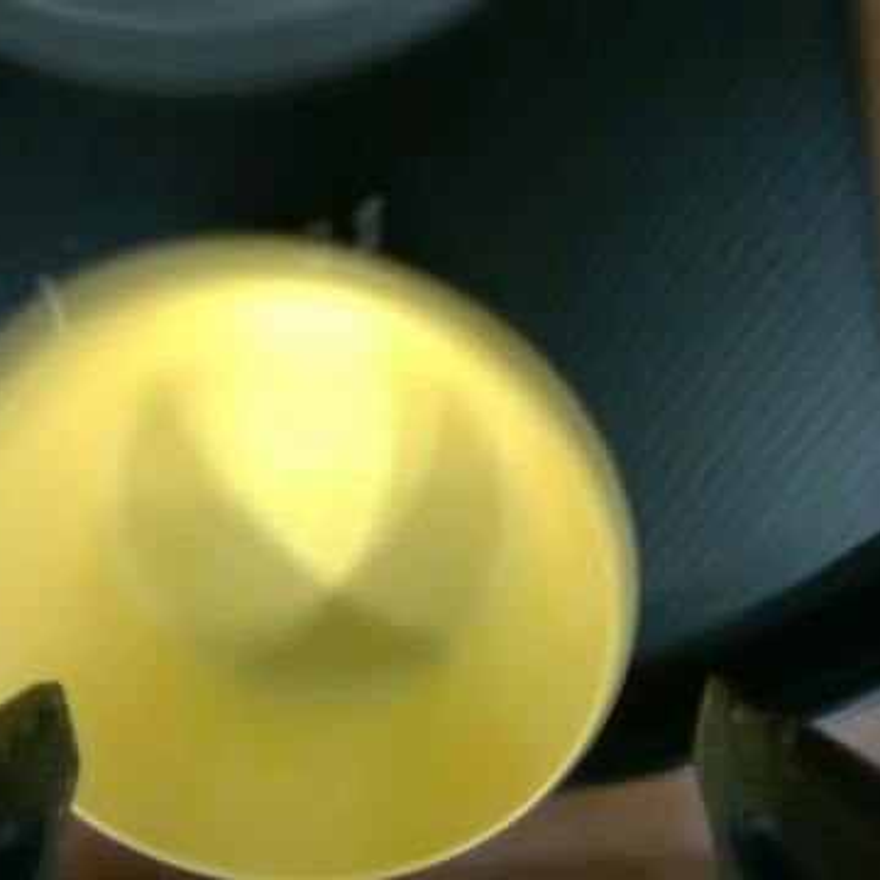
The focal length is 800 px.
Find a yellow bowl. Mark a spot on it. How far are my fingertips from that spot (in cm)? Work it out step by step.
Where the fingertips would meet: pixel (385, 722), depth ≈ 9.5 cm
Yellow bowl: pixel (270, 539), depth ≈ 18.0 cm
Forward = object depth - fingertip depth = 18.0 - 9.5 = 8.5 cm
Right of the fingertips ≈ -2.7 cm
Down from the fingertips ≈ -1.2 cm
Straight-line distance = sqrt(forward^2 + right^2 + down^2) = sqrt(8.5^2 + (-2.7)^2 + (-1.2)^2) = 9.0 cm
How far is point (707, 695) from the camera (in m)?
0.094
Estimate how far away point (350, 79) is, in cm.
14.9
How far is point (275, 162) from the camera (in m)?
0.155
